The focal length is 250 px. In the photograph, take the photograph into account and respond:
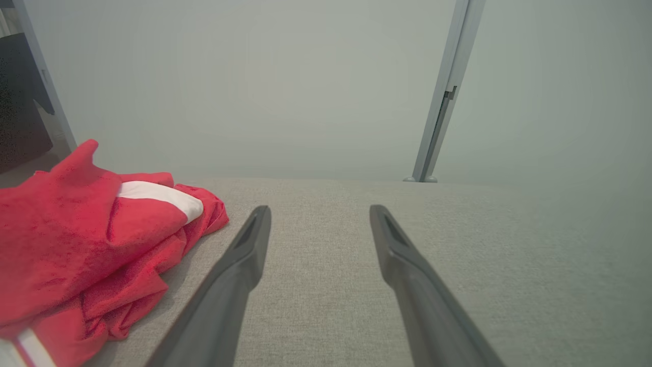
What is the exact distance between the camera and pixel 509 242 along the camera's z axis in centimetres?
30.4

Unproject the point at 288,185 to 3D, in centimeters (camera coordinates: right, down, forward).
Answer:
(-6.3, -1.7, 41.9)

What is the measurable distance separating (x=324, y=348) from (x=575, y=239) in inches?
14.49

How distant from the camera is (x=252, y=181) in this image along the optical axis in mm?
427

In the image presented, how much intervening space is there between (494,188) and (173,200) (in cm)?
50.8

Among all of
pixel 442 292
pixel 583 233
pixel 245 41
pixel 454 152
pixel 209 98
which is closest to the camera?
pixel 442 292

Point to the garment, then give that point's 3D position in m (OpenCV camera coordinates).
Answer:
[76, 245], at (-0.161, 0.032, 0.153)

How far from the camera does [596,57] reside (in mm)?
608

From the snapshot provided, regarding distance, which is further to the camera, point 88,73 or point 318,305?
point 88,73

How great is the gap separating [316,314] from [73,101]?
0.831m

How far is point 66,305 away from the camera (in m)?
0.159

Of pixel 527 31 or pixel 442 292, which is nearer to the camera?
pixel 442 292

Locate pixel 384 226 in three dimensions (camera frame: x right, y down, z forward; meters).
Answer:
(0.021, 0.011, 0.092)

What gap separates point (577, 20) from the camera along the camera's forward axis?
567mm

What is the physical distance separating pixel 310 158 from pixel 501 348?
60.8cm

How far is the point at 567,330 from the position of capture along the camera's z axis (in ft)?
0.678

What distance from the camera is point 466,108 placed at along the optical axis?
679mm

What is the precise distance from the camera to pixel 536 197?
0.430 meters
